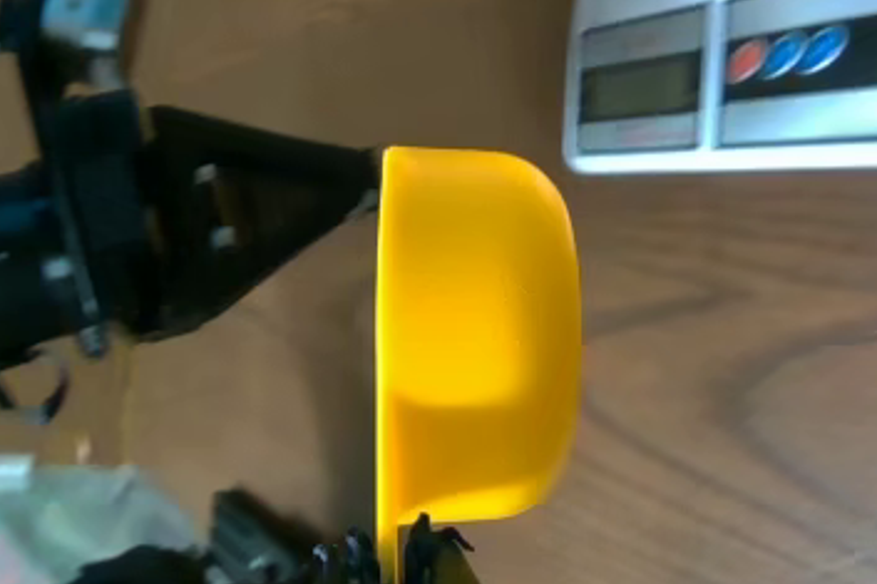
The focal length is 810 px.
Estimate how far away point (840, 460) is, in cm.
27.2
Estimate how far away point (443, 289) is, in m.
0.10
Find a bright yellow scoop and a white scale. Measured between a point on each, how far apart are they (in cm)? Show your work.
Bright yellow scoop: at (480, 289), depth ~ 10.1 cm
White scale: at (771, 13), depth ~ 28.4 cm
Gap across the image ~ 16.5 cm
Depth gap = 28.4 - 10.1 = 18.3 cm
Total distance = sqrt(gap across the image**2 + depth gap**2) = sqrt(16.5**2 + 18.3**2) = 24.6 cm
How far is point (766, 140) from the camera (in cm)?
28.8
